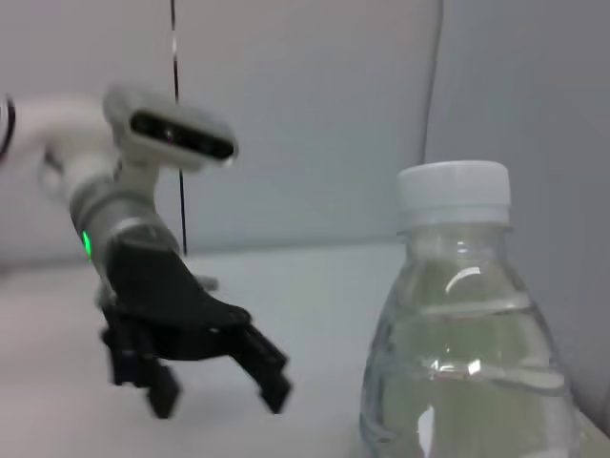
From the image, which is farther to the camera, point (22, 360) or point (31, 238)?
point (31, 238)

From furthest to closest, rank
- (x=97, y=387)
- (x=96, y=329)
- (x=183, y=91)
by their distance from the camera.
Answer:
(x=183, y=91), (x=96, y=329), (x=97, y=387)

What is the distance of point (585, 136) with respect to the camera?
1.838ft

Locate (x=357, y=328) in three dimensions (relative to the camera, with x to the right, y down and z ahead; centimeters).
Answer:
(5.4, 11.5, 67.8)

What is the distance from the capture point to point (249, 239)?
0.874m

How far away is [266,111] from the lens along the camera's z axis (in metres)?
0.800

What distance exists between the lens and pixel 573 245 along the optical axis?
1.930ft

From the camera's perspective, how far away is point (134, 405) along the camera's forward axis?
54.4cm

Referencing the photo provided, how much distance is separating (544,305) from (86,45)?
0.615 meters

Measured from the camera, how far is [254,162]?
82.8 cm

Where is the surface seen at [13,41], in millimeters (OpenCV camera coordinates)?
(-349, -222, 683)

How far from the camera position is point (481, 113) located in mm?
716

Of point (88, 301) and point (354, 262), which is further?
point (354, 262)

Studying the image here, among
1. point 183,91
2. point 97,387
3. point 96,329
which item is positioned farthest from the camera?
point 183,91

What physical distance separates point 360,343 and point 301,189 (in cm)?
29.1

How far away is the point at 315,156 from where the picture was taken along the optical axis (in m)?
0.845

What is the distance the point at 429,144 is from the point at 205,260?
1.194ft

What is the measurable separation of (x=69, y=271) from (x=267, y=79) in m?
0.363

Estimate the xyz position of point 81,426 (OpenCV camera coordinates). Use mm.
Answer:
(-204, 173, 517)

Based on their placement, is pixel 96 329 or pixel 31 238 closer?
pixel 96 329

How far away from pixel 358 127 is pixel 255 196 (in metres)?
0.181

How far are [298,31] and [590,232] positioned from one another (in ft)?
1.439

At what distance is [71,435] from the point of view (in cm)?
50.6
